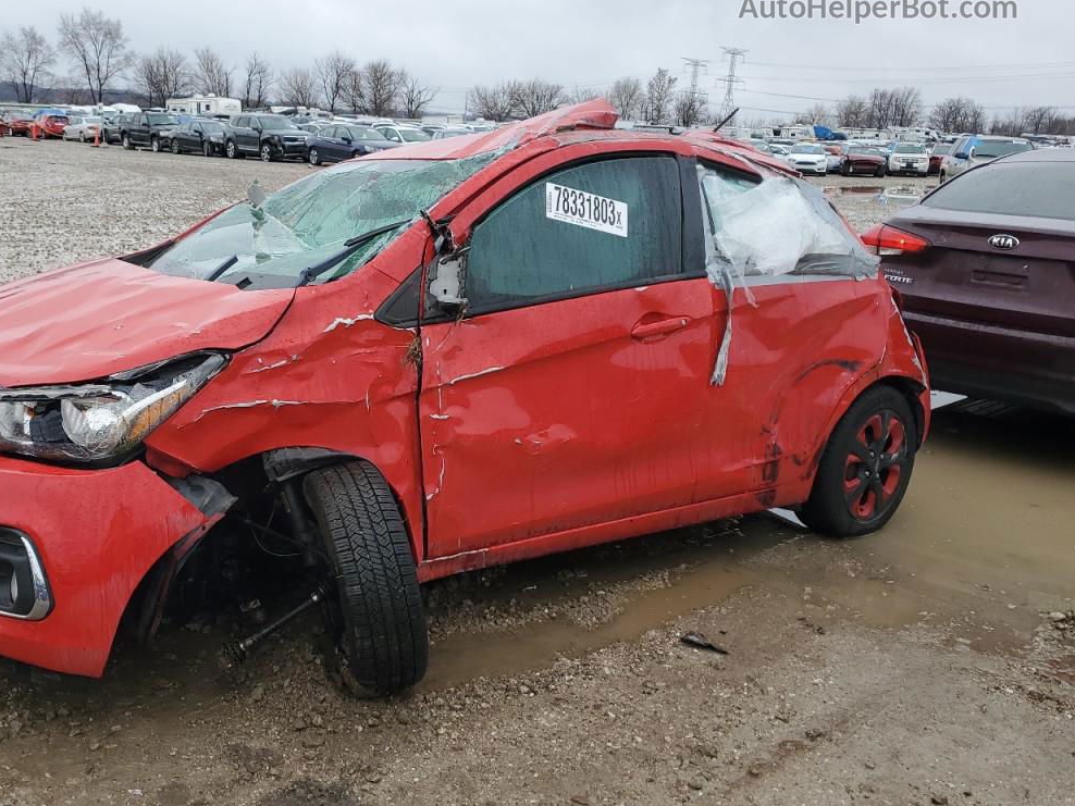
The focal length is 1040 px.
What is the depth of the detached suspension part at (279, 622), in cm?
317.0
